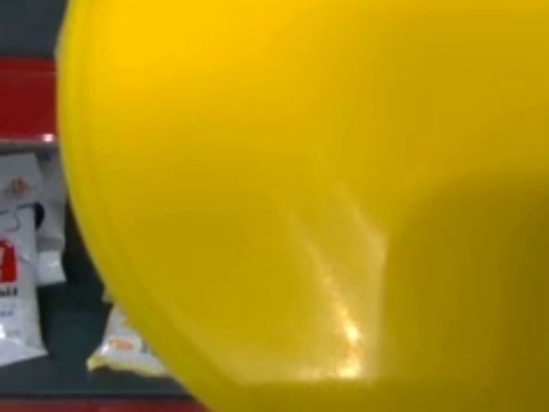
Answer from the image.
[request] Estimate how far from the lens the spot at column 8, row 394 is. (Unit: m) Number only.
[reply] 0.732
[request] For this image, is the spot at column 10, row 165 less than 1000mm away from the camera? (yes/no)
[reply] Yes
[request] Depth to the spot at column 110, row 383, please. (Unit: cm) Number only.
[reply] 72.5
